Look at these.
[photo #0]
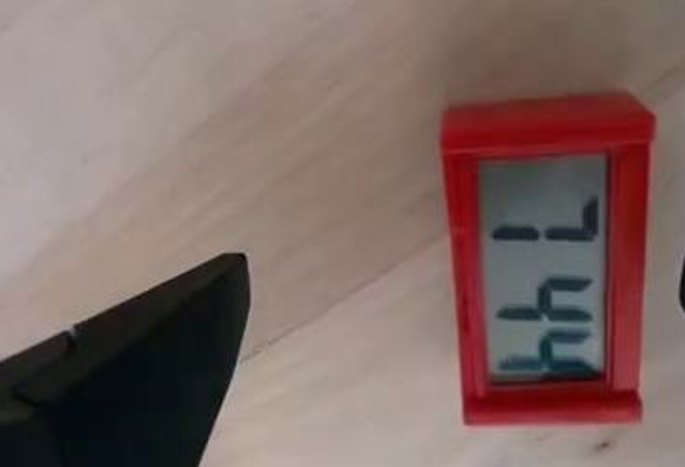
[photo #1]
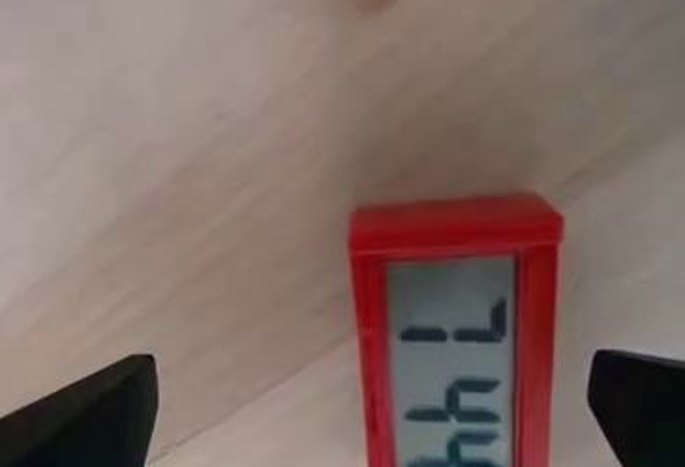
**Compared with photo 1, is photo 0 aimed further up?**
No.

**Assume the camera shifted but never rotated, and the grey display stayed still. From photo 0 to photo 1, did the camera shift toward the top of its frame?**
Yes.

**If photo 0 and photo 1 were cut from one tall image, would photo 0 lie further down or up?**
Down.

